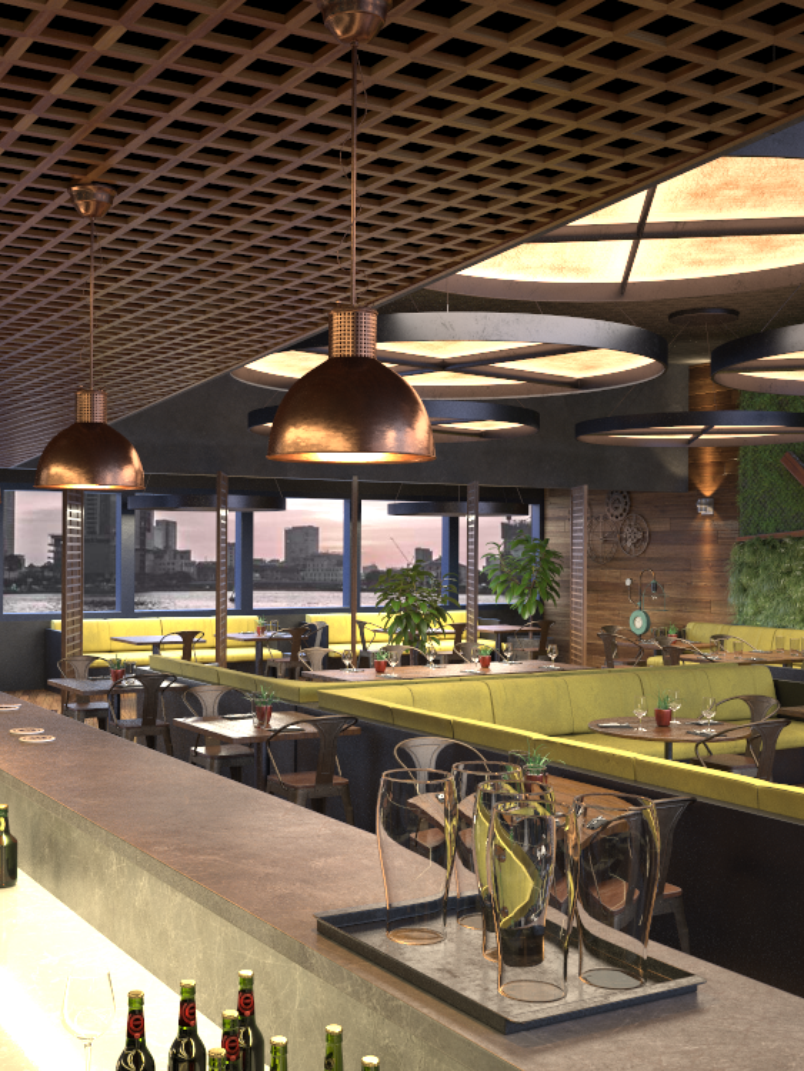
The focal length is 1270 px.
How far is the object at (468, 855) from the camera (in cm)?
168.3
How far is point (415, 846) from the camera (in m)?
1.569
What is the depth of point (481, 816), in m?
1.494
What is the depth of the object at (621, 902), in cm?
146.5
